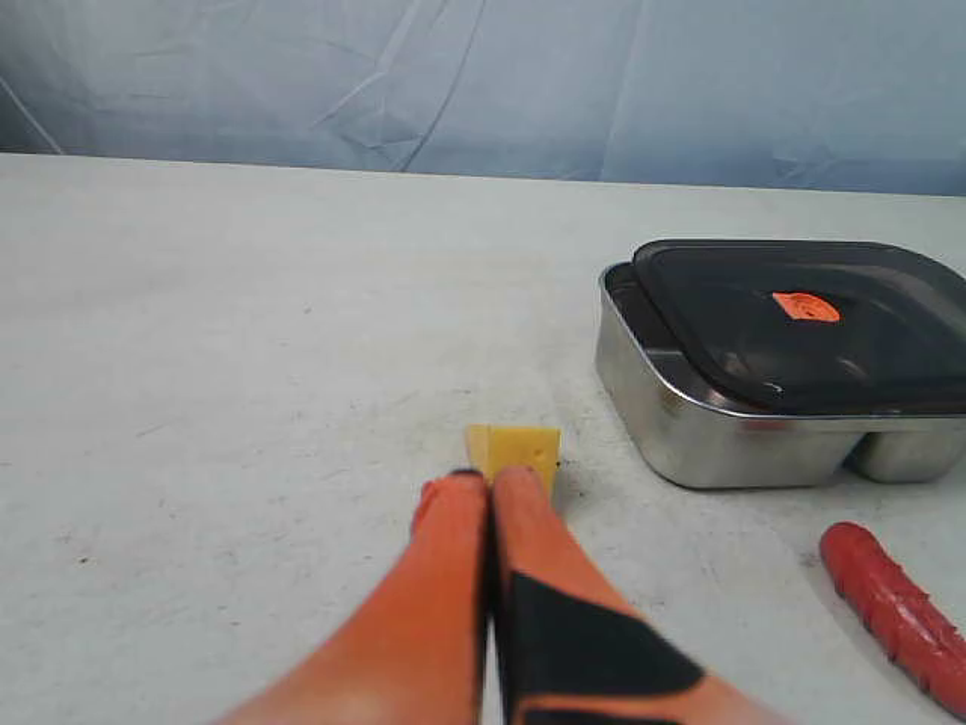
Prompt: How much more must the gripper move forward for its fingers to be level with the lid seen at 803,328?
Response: 276 mm

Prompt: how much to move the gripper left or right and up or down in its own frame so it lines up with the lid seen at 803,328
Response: 172 mm right and 70 mm down

